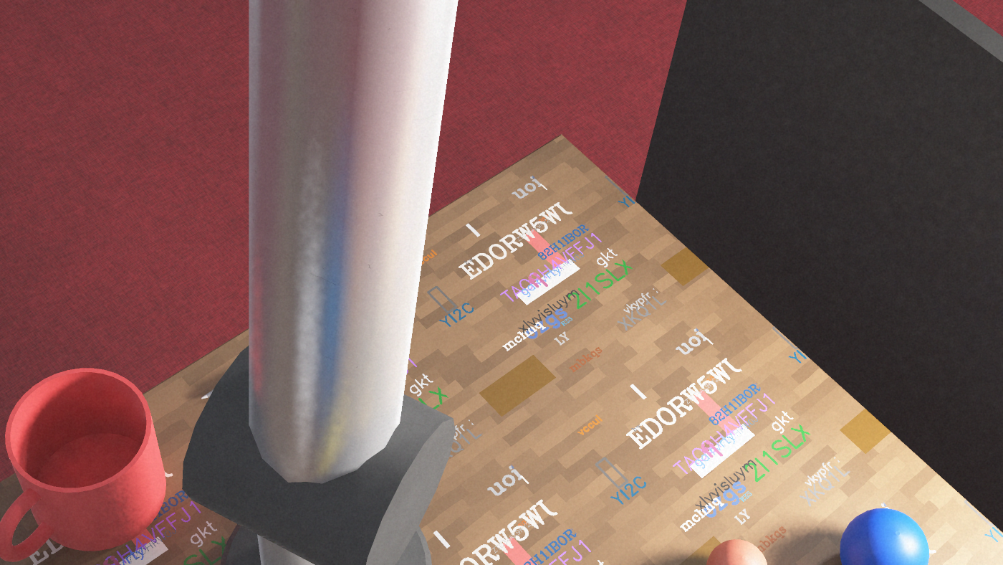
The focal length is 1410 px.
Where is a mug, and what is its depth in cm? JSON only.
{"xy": [79, 451], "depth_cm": 94.5}
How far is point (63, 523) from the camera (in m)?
0.879
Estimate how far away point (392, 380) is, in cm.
66.8
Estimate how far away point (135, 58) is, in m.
2.042
